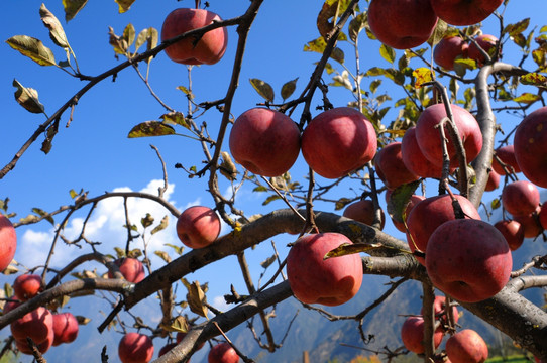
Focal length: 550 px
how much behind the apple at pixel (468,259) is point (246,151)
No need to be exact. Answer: Around 12 cm
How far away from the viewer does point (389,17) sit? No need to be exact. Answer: Around 66 cm
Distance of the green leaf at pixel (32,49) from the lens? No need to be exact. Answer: Around 67 cm
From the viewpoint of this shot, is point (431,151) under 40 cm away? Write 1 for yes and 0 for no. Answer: 0
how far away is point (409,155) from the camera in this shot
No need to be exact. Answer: Around 70 cm
